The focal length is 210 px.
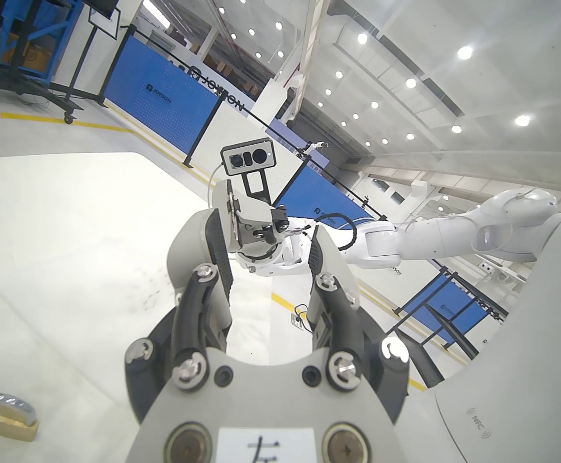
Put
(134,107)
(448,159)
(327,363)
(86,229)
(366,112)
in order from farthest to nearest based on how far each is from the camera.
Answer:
(366,112) → (448,159) → (134,107) → (86,229) → (327,363)

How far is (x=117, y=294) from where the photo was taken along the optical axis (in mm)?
287

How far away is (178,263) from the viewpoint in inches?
3.82

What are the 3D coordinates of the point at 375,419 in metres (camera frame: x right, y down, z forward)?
(0.027, 0.049, 0.051)

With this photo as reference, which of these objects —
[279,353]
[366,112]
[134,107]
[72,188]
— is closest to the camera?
[72,188]

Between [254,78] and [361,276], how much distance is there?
5.939m

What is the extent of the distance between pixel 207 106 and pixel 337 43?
10.851 ft

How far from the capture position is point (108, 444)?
17.1cm

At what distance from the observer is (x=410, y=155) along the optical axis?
5749mm

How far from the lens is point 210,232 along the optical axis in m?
0.104

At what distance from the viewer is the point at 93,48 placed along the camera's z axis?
219.6cm

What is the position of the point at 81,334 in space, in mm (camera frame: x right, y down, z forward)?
(-218, 117, 224)

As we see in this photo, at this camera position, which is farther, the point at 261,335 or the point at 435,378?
the point at 435,378

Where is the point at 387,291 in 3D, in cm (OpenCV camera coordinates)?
(206.2, 107.2, 369.9)

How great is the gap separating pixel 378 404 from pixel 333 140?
7.289 m

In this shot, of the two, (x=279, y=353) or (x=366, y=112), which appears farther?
(x=366, y=112)

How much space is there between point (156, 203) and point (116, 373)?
0.406m

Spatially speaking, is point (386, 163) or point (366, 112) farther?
point (386, 163)

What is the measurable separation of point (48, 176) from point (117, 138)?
8.410 ft

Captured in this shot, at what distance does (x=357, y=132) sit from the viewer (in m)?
6.265

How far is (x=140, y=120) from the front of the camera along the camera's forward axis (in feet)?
9.421

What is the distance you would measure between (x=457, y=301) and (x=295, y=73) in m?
5.735

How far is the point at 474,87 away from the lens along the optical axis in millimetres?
3015
